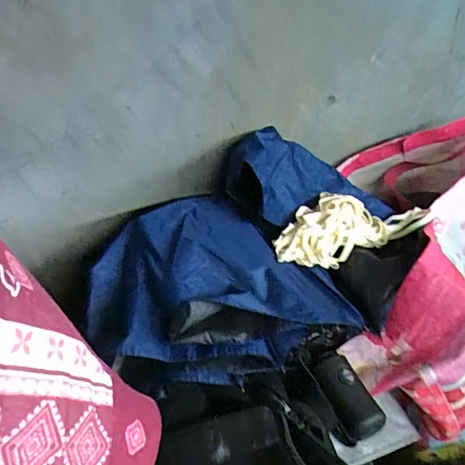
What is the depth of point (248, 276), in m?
0.357
